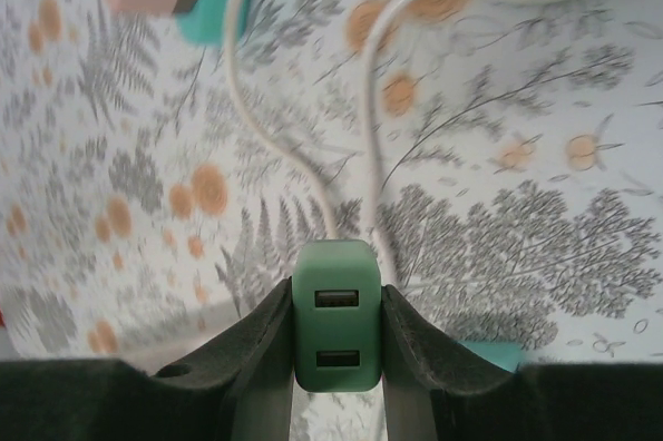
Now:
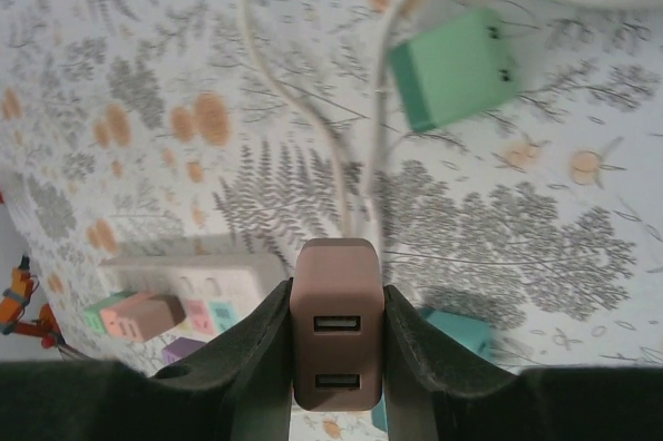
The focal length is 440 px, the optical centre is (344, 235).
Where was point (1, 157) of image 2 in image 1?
[5, 276]
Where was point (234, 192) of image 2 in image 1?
[236, 259]
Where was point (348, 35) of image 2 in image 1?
[332, 80]
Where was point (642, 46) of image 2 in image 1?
[608, 26]
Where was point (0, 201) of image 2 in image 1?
[1, 323]
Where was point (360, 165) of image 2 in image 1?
[359, 201]
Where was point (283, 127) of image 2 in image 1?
[279, 182]
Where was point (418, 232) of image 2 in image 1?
[427, 258]
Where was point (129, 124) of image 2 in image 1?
[130, 213]
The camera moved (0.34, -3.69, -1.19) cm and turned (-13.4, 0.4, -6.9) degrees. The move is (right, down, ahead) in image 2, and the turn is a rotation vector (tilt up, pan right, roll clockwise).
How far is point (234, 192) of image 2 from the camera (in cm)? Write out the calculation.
Same point in image 1: (236, 259)
Lens distortion: small
Corrected for the turn = (236, 259) rotated by (13.4, -0.4, 6.9) degrees = (235, 142)
Disparity in y = 142 - 192 = -50 px
Pixels from centre = 142 - 235 = -93 px
Depth = (focal length × move down - pixels from centre × move ahead) / disparity = (440 × (-3.69) - (-93) × (-1.19)) / (-50) = (-1623.6 - 110.67) / (-50) = -1734.27 / (-50) = 34.7 cm
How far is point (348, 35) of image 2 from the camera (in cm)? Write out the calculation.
Same point in image 1: (332, 80)
Lens distortion: small
Corrected for the turn = (332, 80) rotated by (13.4, -0.4, 6.9) degrees = (355, -49)
Disparity in y = -49 - 35 = -84 px
Pixels from centre = -49 - 235 = -284 px
Depth = (focal length × move down - pixels from centre × move ahead) / disparity = (440 × (-3.69) - (-284) × (-1.19)) / (-84) = (-1623.6 - 337.96) / (-84) = -1961.56 / (-84) = 23.4 cm
